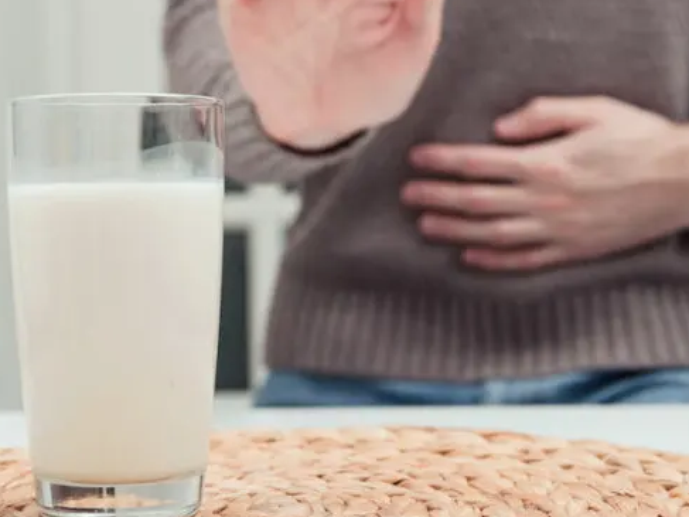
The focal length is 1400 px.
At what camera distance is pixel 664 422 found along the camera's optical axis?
2.65 feet

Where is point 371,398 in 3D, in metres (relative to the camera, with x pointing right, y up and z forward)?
(0.02, -0.11, 1.09)

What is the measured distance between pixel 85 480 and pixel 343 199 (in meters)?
0.60

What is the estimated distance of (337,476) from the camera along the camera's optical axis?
1.91 feet

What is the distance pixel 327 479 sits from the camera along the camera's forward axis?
58cm

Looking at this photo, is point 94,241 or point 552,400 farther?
point 552,400

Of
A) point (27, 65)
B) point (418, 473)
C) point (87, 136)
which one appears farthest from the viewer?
point (27, 65)

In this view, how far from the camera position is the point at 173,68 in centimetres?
110

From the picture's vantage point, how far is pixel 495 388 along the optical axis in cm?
104

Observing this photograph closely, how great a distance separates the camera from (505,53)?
3.45 feet

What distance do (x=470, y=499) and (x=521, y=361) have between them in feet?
1.72

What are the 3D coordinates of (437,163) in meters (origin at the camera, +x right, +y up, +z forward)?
(0.07, 0.07, 1.02)

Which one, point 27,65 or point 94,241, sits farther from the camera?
point 27,65

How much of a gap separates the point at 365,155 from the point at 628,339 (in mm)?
241

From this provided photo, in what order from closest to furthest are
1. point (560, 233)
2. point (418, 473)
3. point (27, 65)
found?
point (418, 473) < point (560, 233) < point (27, 65)

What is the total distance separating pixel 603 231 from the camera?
1006 millimetres

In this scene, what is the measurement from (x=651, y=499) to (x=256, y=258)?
1641 mm

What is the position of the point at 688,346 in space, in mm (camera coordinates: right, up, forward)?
(252, -64, 1032)

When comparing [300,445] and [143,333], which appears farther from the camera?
[300,445]

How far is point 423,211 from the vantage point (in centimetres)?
106

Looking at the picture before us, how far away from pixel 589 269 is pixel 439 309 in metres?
0.12

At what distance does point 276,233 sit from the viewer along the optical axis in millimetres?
2139

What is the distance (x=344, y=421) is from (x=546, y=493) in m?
0.34
